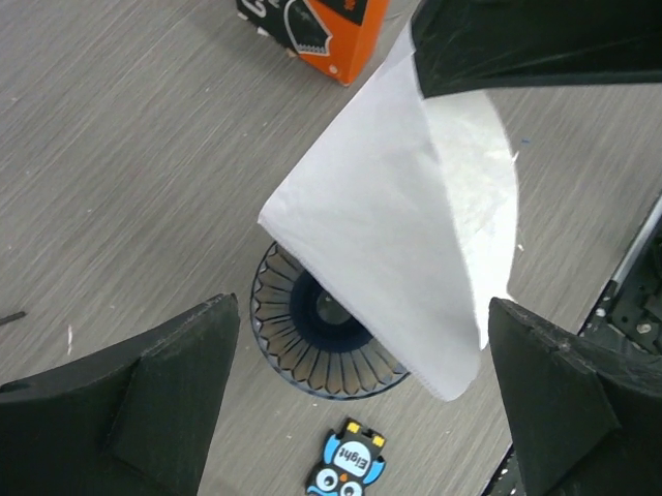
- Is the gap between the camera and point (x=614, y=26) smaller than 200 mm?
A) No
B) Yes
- B
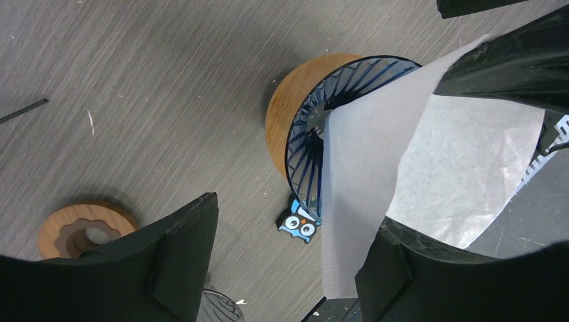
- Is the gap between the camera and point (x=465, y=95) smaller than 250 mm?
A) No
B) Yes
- B
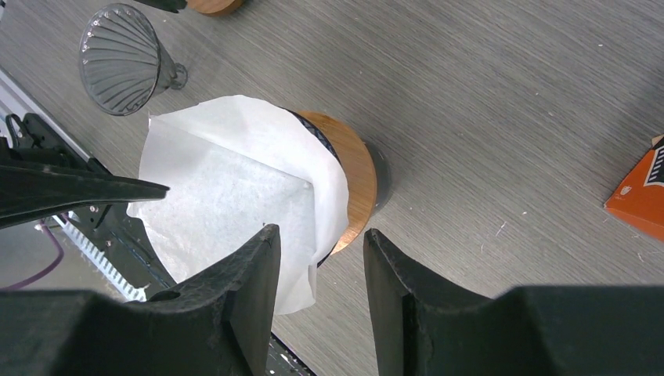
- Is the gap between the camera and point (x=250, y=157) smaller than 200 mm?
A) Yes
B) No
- A
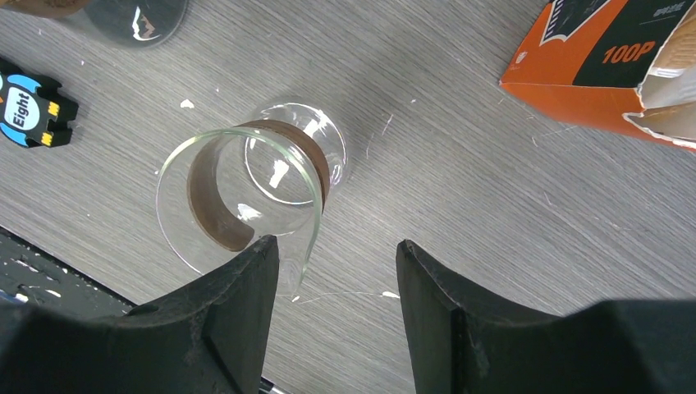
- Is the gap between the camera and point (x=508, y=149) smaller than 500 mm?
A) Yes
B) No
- A
